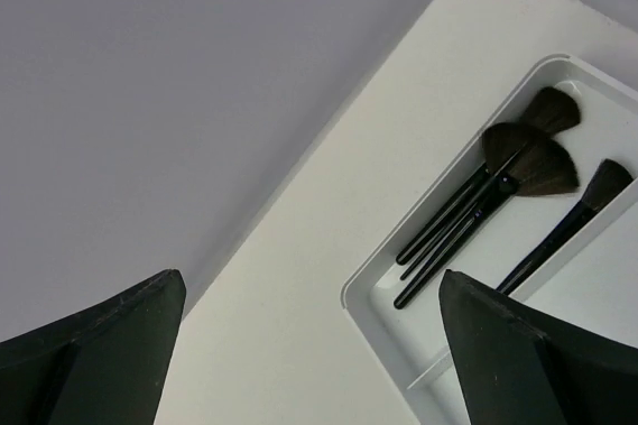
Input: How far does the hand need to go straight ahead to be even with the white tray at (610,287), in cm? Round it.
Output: About 8 cm
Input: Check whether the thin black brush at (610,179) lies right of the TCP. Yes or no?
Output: Yes
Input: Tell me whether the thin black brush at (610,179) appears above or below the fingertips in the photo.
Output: Above
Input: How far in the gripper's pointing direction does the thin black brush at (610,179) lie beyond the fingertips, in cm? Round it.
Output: About 13 cm
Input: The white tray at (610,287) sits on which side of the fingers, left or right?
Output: Right
